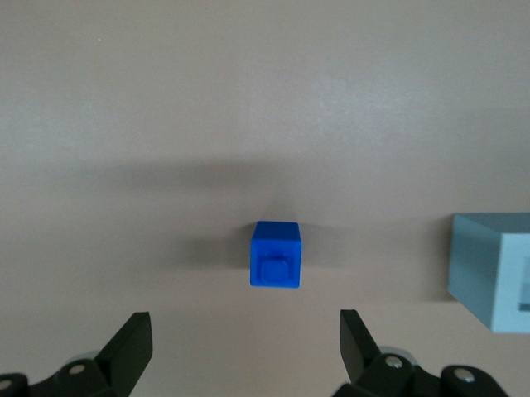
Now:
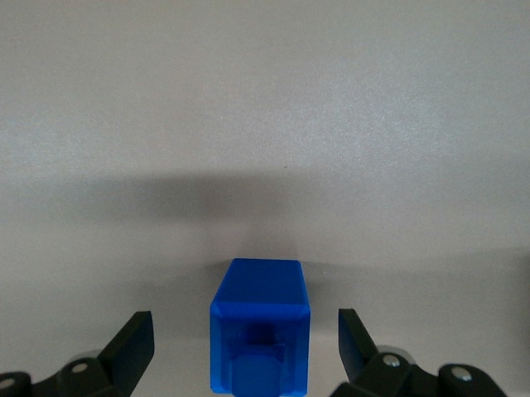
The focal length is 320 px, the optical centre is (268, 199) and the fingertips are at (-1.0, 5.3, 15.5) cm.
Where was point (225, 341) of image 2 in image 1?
[259, 257]
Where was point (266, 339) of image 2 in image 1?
[279, 257]
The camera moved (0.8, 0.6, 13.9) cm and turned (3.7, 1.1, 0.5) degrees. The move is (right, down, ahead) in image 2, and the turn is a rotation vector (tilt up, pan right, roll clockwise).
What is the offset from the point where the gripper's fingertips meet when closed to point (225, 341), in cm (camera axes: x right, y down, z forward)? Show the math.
Same point in image 1: (259, 257)
Lens distortion: small
Corrected for the turn = (259, 257) rotated by (-3.7, -1.1, -0.5) degrees = (253, 279)
Disparity in y = 279 − 341 = -62 px
Pixels from centre = 279 − 199 = 80 px
Depth = (focal length × move down − pixels from centre × move ahead) / disparity = (320 × 0.6 − 80 × 13.9) / (-62) = (192 − 1112) / (-62) = -920 / (-62) = 14.8 cm
Right of the camera = (x − centre x) × depth / focal length = (225 − 268) × 14.8 / 320 = -2.0 cm
Down from the camera = (y − centre y) × depth / focal length = (341 − 199) × 14.8 / 320 = 6.6 cm
From the fingertips = (right, down, depth) − fingertips = (-2.0, 6.6, 14.8) − (-1.0, 5.3, 15.5) = (-1.0, 1.3, -0.7) cm
Between the fingers? maybe
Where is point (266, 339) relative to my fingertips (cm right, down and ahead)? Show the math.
Same point in image 1: (279, 257)
Lens distortion: small
Corrected for the turn = (279, 257) rotated by (-3.7, -1.1, -0.5) degrees = (274, 279)
Disparity in y = 279 − 339 = -60 px
Pixels from centre = 279 − 199 = 80 px
Depth = (focal length × move down − pixels from centre × move ahead) / disparity = (320 × 0.6 − 80 × 13.9) / (-60) = (192 − 1112) / (-60) = -920 / (-60) = 15.3 cm
Right of the camera = (x − centre x) × depth / focal length = (266 − 268) × 15.3 / 320 = -0.1 cm
Down from the camera = (y − centre y) × depth / focal length = (339 − 199) × 15.3 / 320 = 6.7 cm
From the fingertips = (right, down, depth) − fingertips = (-0.1, 6.7, 15.3) − (-1.0, 5.3, 15.5) = (0.9, 1.4, -0.2) cm
Between the fingers? maybe
